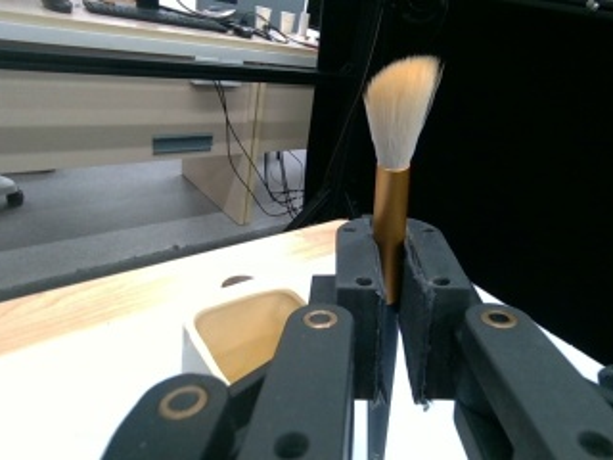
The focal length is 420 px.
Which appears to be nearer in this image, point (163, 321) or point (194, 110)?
point (163, 321)

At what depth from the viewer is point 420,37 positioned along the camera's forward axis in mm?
1325

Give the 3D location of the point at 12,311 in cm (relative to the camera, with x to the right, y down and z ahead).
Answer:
(-27.0, 7.5, 40.7)

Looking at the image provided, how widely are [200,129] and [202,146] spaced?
0.214ft

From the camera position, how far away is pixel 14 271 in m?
1.360

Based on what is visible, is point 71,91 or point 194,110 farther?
point 194,110

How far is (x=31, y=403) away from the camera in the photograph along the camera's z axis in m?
0.310

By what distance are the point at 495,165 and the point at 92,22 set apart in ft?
3.906

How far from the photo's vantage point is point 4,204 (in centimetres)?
168.4

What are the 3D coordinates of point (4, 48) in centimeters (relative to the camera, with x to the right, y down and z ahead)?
(-56.8, -34.3, 83.7)

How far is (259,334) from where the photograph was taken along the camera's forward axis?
0.296 meters

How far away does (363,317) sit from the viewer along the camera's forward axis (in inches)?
3.10

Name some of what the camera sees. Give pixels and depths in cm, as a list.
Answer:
- makeup brush (395, 181): 9.2 cm

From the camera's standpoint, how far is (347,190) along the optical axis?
1590mm

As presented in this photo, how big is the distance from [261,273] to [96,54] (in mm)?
725

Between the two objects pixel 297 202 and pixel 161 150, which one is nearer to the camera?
pixel 161 150

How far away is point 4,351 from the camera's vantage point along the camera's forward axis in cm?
36.6

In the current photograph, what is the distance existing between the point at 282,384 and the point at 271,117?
169.7 cm
